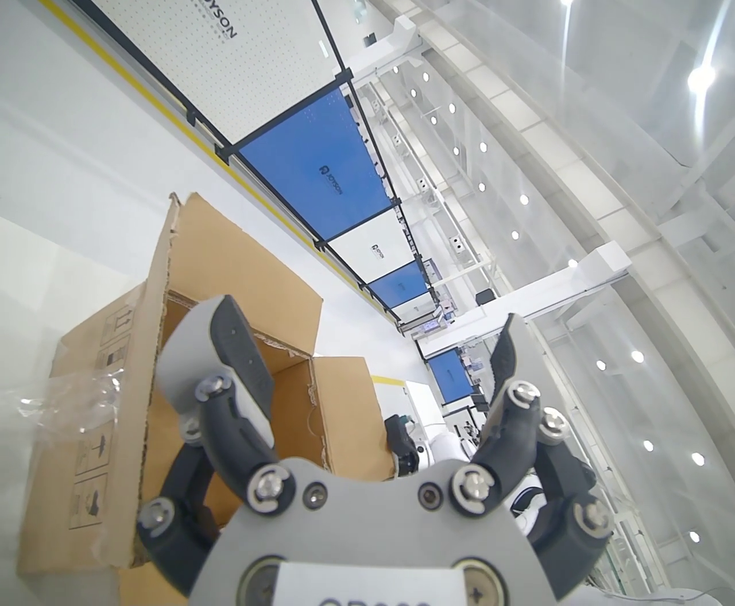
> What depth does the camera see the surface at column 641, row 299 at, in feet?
19.7
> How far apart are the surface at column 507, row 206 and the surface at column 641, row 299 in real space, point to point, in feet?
14.8
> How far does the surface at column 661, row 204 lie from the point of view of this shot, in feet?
18.5
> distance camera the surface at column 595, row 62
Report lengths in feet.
17.9
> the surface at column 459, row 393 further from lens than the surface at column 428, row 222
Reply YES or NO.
NO
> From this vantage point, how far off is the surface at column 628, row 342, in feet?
22.4
